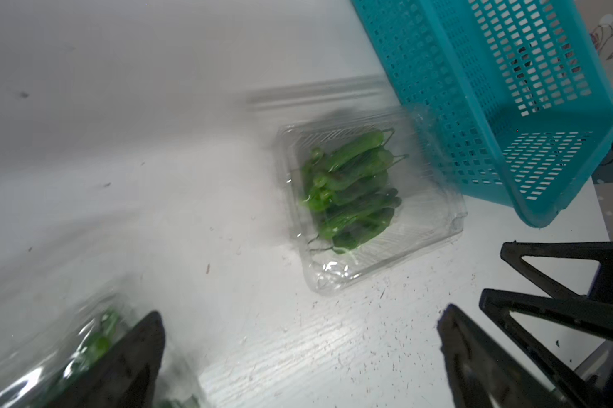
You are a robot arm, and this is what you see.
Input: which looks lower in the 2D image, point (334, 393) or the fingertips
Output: point (334, 393)
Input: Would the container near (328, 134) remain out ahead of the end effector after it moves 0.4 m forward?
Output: no
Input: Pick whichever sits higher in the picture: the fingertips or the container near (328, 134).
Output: the container near (328, 134)
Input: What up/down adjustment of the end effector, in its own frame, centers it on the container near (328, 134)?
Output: down by 0.024 m
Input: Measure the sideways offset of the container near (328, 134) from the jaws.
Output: right by 0.034 m
